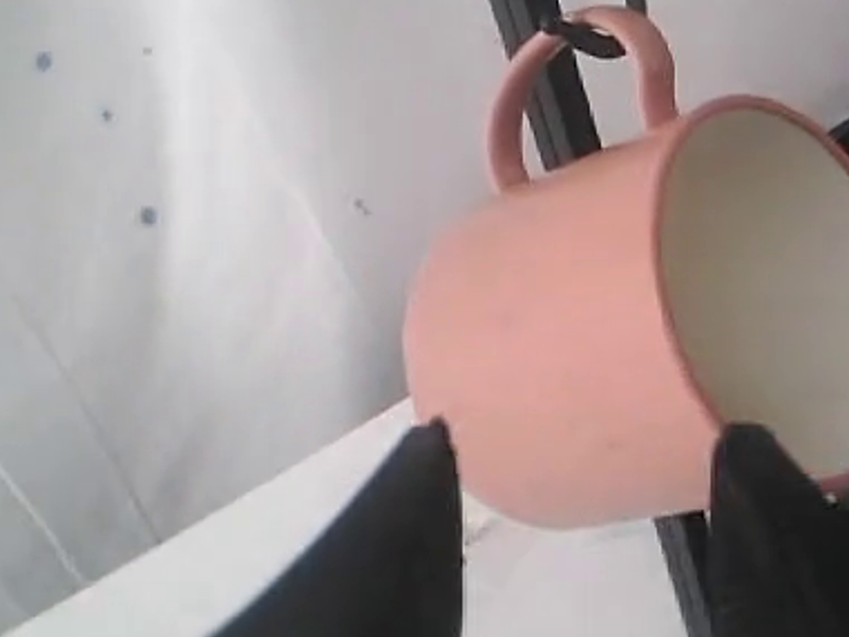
Input: Is the mug at (575, 338) neither left of the centre nor in the exact middle of the photo?
Output: yes
Input: If the hook at (579, 41) were pushed sideways toward the image's nearest edge, would it go left or right?
Output: right
